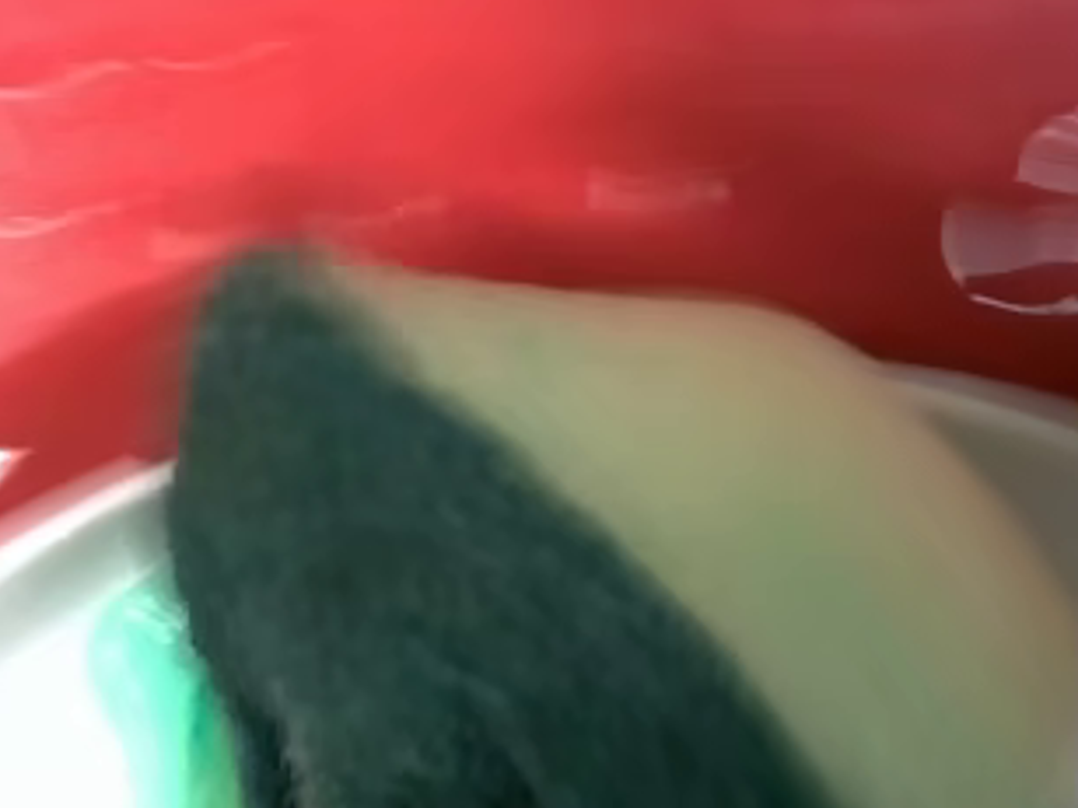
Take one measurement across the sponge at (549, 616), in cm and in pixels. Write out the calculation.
Real size ~ 8.3 cm
Opposite edges: (170, 540), (1073, 721)
Size in pixels = sqrt((1073 - 170)**2 + (721 - 540)**2) = 921 px
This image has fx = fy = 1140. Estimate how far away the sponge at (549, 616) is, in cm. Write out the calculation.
Depth = focal length * real size / size in pixels = 1140 * 8.3 / 921 = 10.3 cm
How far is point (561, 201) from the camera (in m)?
0.097
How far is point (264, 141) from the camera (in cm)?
9.6
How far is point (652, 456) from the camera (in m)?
0.095
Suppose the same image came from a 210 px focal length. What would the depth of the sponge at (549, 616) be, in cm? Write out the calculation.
Depth = focal length * real size / size in pixels = 210 * 8.3 / 921 = 1.9 cm
